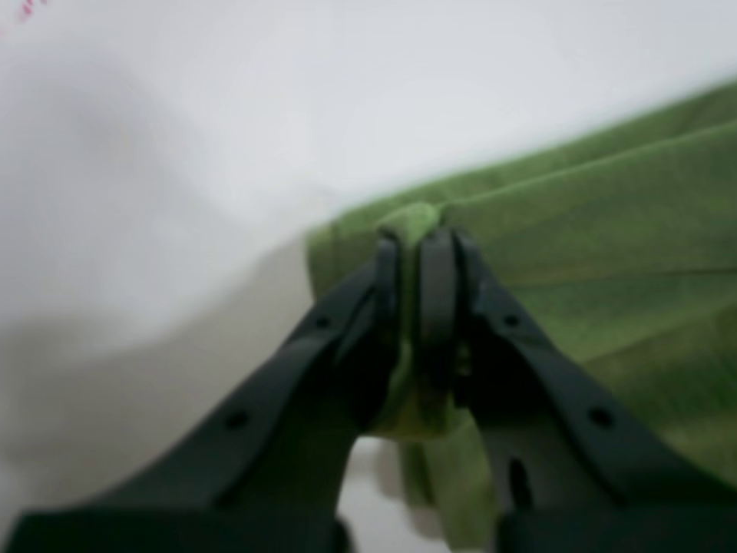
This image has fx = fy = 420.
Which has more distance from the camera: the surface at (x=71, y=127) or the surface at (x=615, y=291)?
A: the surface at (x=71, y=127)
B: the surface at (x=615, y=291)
A
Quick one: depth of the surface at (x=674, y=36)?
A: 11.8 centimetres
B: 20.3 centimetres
A
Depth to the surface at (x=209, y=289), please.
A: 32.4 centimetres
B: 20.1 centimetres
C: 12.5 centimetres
B
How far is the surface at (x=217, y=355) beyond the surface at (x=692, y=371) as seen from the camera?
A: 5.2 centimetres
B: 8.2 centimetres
B
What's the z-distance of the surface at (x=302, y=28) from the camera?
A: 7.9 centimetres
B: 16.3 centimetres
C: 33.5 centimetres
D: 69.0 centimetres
B
